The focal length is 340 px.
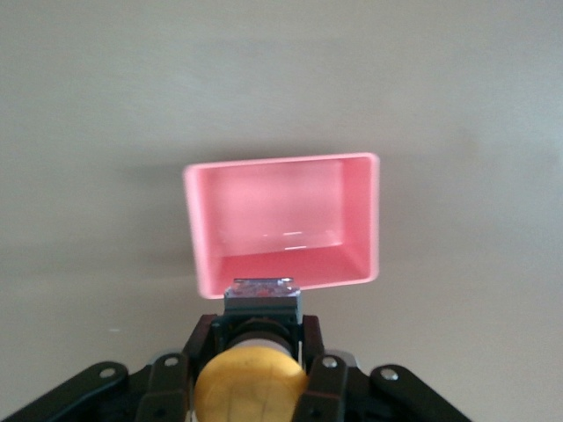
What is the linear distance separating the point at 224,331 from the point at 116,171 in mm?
227

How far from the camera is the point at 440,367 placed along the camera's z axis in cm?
40.9

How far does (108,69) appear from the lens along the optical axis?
0.290 m

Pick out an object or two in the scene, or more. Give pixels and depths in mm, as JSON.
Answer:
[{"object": "pink-red box", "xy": [281, 224], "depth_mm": 342}, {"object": "yellow button", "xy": [252, 385], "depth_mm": 112}]

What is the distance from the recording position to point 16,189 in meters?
0.304

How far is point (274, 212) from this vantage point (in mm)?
337

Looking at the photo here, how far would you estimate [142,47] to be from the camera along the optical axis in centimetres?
28.9

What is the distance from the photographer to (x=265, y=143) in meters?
0.321

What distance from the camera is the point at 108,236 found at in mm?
324

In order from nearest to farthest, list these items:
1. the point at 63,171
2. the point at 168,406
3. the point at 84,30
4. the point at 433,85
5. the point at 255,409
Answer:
1. the point at 168,406
2. the point at 255,409
3. the point at 84,30
4. the point at 63,171
5. the point at 433,85

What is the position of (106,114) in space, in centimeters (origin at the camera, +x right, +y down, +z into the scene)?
(-15.7, -8.6, 29.8)

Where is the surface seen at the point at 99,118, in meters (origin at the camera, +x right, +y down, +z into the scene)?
(-0.163, -0.083, 0.299)

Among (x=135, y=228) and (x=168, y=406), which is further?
(x=135, y=228)

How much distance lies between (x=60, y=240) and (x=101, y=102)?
0.445 ft

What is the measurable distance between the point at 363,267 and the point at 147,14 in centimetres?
28.5

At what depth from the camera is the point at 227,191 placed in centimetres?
32.7

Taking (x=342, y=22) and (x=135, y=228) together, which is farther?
(x=135, y=228)

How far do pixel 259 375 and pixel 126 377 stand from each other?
0.043m
